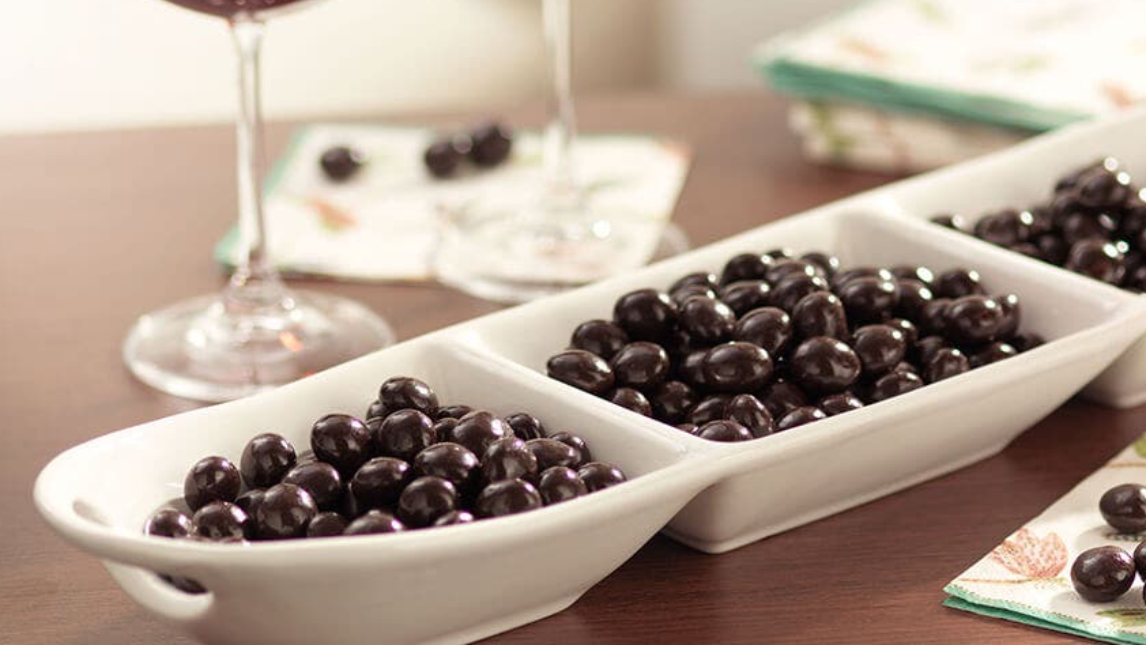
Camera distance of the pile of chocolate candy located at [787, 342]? It's about 866 mm away.
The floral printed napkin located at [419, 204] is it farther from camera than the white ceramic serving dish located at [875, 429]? Yep
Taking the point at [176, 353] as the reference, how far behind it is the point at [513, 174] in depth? 192 mm farther.
